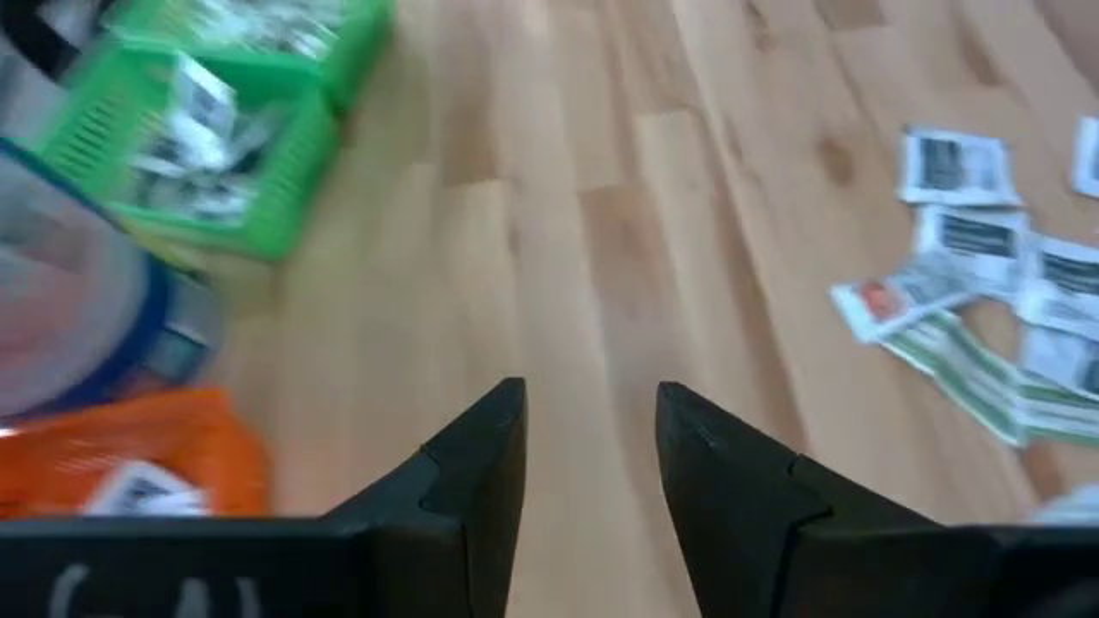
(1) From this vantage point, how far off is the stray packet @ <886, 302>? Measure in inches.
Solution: 11.2 inches
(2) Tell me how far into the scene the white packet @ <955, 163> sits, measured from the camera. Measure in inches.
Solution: 12.2 inches
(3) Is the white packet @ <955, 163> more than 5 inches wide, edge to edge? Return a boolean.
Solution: false
